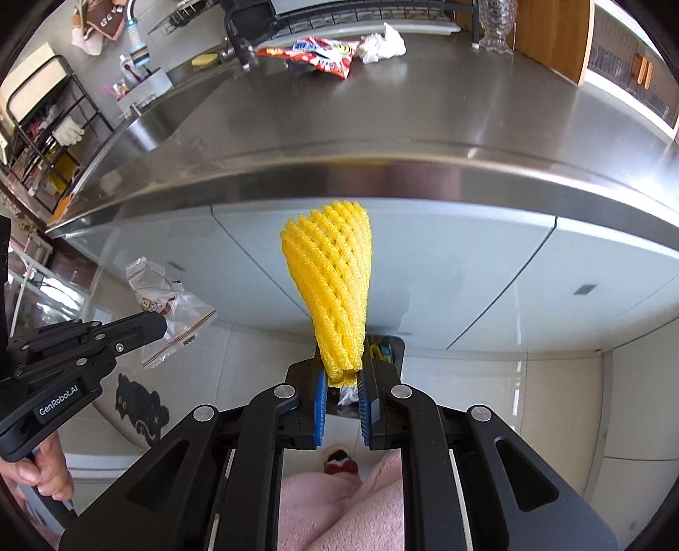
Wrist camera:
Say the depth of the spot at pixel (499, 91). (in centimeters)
Maybe 17.1cm.
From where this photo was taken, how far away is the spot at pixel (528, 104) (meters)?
Looks like 0.158m.
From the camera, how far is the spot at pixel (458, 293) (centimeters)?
35.9cm.
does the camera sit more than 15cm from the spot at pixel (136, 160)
Yes
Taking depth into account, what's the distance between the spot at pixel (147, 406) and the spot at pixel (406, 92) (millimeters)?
approx 1513mm
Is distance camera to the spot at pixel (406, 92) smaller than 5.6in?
No
